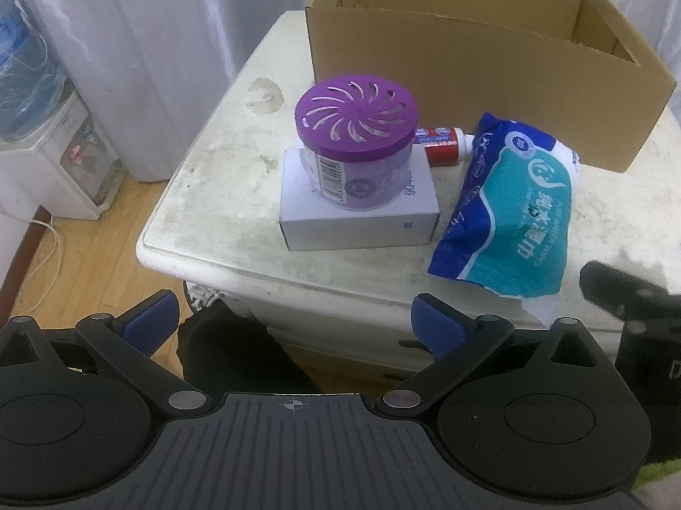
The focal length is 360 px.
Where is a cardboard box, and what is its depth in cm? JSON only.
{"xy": [515, 39], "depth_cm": 17.8}
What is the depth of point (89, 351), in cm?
7.4
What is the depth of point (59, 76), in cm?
73.2
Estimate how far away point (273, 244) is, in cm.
24.5
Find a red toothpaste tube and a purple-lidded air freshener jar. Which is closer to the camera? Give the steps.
Red toothpaste tube: pixel (448, 146), depth ≈ 24.2 cm
Purple-lidded air freshener jar: pixel (357, 124), depth ≈ 17.7 cm
Depths: 17.7 < 24.2
Closer: purple-lidded air freshener jar
